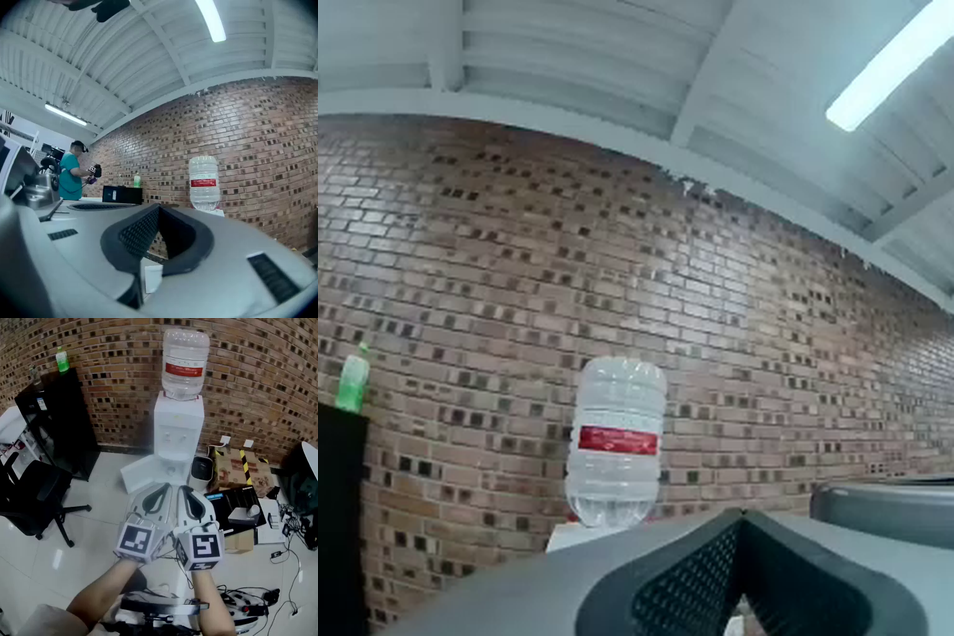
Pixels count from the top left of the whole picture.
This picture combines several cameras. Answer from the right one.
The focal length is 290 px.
<question>Report the depth value at the surface at (x=870, y=242).</question>
<answer>1.63 m.</answer>
<question>Report the depth value at the surface at (x=561, y=192).</question>
<answer>1.45 m.</answer>
<question>Report the depth value at the surface at (x=750, y=108).</question>
<answer>1.35 m.</answer>
<question>Report the depth value at the surface at (x=861, y=237).</question>
<answer>1.69 m.</answer>
<question>Report the depth value at the surface at (x=615, y=255).</question>
<answer>1.31 m.</answer>
